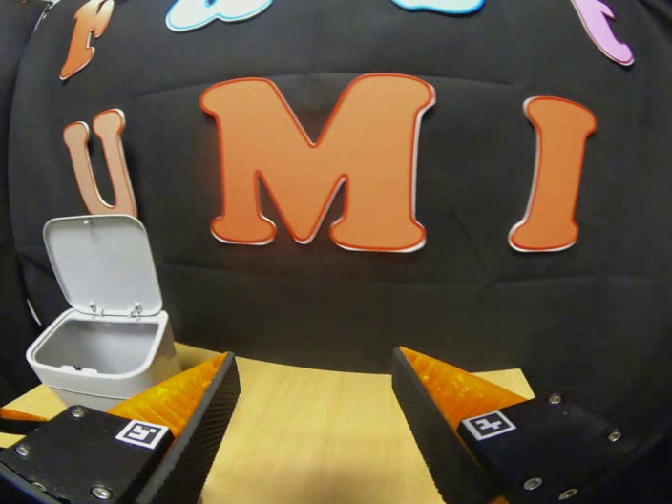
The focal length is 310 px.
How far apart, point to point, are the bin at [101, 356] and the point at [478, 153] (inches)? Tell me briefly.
About 30.3 inches.
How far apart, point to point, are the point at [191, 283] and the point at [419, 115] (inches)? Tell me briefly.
About 21.6 inches.
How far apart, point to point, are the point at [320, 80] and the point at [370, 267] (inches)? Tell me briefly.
About 13.7 inches.
